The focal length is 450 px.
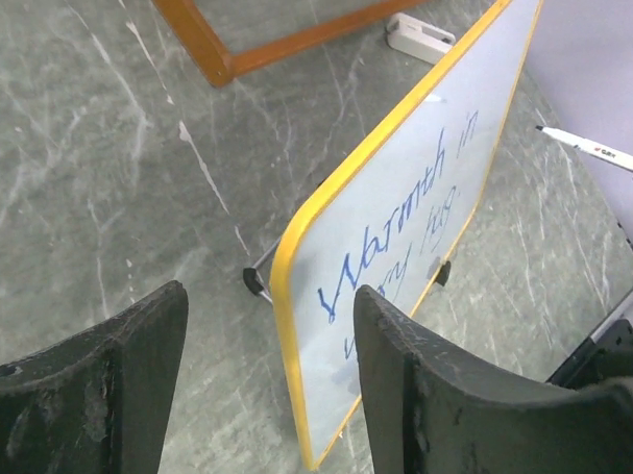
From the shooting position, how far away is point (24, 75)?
361 mm

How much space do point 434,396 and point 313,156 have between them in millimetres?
432

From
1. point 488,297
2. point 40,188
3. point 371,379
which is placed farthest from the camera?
point 488,297

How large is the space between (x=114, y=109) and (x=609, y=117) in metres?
0.741

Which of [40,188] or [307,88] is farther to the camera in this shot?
[307,88]

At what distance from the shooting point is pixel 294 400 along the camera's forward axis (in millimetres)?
238

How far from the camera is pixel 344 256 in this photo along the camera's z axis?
20.8cm

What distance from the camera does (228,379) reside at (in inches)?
14.69

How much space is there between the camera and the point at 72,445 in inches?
2.72

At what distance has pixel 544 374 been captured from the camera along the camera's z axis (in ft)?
1.826

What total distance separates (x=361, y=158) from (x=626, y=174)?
2.464ft

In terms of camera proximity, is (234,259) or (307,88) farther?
(307,88)

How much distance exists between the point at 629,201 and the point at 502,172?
0.957 feet

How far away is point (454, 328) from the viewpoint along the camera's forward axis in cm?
50.9

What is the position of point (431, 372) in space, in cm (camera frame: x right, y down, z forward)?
(1.9, 2.3, 7.7)

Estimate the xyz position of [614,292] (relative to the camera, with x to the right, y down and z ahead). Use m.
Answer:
(0.432, 0.080, 0.676)

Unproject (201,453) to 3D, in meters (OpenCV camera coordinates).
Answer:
(-0.090, 0.170, 0.347)

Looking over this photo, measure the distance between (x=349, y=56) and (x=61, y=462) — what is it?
21.99 inches

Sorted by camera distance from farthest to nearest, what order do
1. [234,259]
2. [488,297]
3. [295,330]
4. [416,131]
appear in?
[488,297], [234,259], [416,131], [295,330]

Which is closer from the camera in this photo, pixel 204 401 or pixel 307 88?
pixel 204 401

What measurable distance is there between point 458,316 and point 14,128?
473mm

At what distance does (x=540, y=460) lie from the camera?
45mm

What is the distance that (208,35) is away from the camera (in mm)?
422
